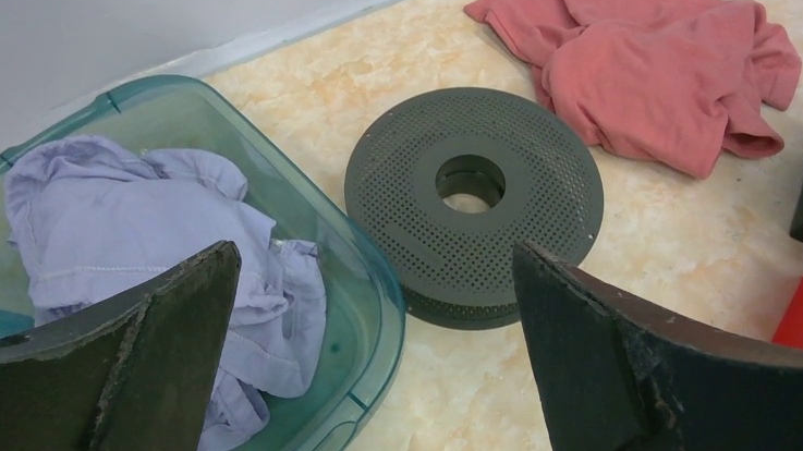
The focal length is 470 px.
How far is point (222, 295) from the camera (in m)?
0.134
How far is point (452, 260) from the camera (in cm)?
33.6
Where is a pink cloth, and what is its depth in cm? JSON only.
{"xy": [659, 61], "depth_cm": 42.8}
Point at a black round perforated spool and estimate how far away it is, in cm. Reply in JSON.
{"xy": [470, 141], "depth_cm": 39.1}
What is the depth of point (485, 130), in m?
0.395
